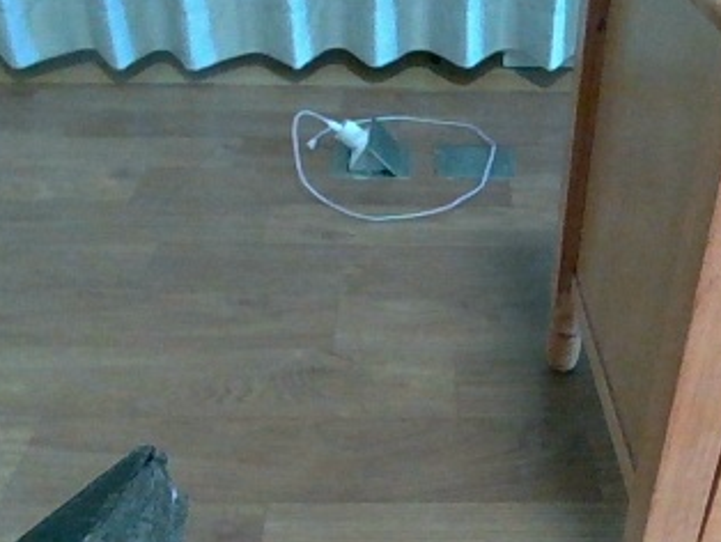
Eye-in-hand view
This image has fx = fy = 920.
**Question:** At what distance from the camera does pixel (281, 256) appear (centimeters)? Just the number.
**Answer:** 119.2

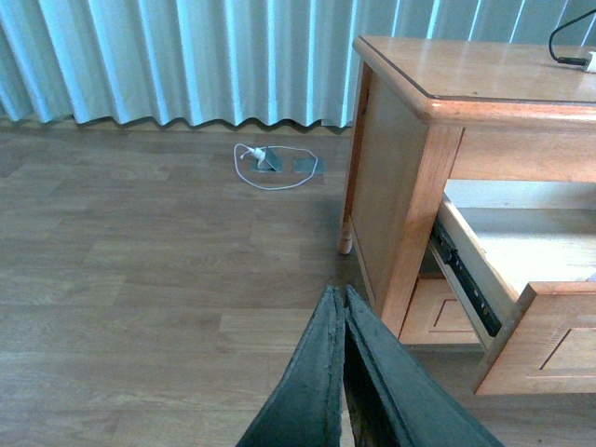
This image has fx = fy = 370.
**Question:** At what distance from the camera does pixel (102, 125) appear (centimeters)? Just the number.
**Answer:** 166.4

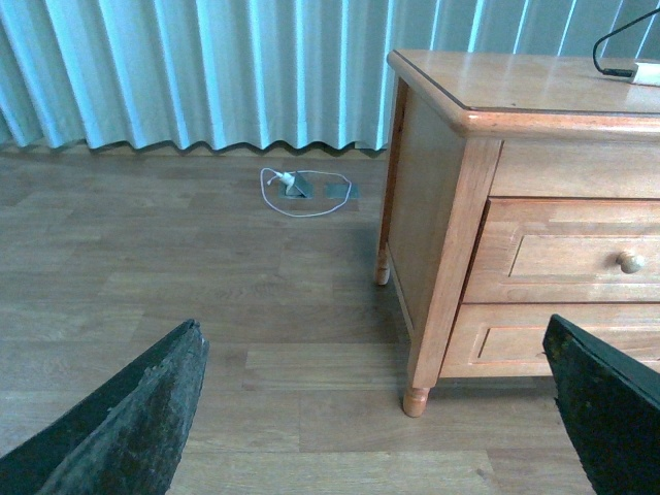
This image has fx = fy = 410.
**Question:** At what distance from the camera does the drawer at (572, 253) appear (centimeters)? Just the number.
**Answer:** 49.1

